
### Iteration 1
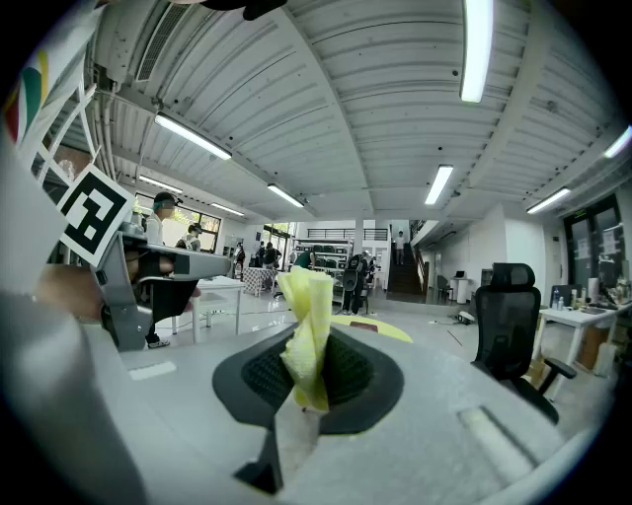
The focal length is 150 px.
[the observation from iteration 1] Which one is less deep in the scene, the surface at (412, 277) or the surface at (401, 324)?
The closer one is the surface at (401, 324).
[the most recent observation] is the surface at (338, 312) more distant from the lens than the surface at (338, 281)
Nope.

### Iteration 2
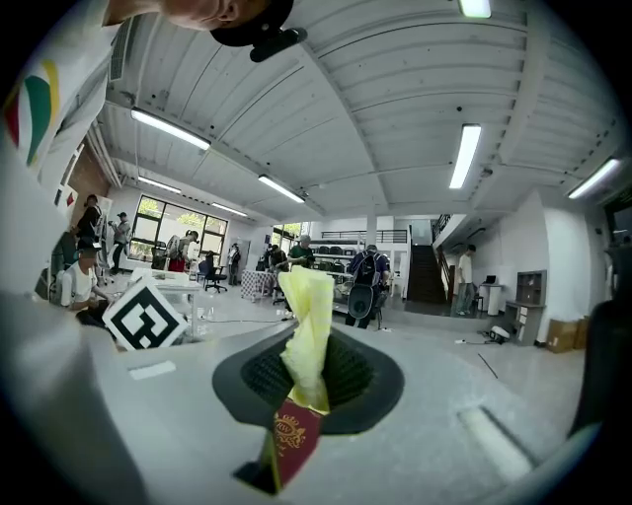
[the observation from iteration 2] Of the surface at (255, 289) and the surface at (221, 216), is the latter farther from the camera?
Yep.

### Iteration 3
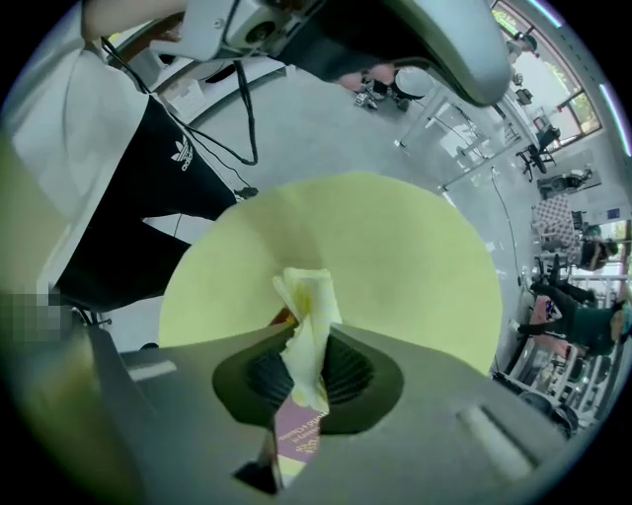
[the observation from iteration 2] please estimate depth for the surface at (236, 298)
It's roughly 3.44 m from the lens.
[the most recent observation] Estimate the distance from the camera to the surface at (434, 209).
Somewhere near 0.16 m.
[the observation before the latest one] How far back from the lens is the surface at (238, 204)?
Approximately 4.20 m.
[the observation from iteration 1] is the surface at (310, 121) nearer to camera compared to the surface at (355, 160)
Yep.
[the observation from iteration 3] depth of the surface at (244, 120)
Somewhere near 0.93 m.
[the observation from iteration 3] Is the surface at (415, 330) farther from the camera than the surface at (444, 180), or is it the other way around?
The surface at (444, 180) is further.
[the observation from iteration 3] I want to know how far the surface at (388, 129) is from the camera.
I'd estimate 0.97 m.
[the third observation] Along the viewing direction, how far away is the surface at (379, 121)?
About 0.98 m from the camera.
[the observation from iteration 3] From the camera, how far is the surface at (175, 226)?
0.89 m, roughly.
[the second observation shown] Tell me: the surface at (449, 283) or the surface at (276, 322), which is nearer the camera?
It's the surface at (276, 322).
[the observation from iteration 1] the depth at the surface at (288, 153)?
I'd say 2.25 m.
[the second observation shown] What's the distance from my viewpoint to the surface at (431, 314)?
I'd estimate 2.74 m.
